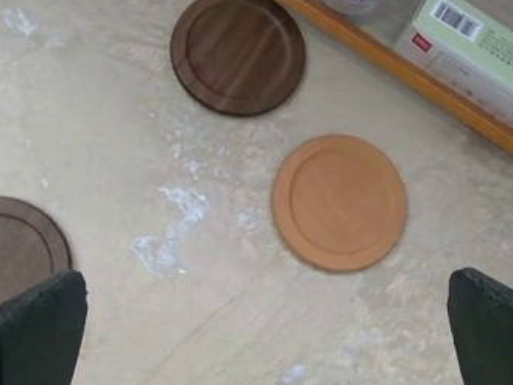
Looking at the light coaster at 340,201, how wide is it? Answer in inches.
3.6 in
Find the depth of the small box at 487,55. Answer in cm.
37.7 cm
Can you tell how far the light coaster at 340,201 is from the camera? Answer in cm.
40.0 cm
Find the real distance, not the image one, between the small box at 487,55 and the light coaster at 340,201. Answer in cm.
12.8 cm
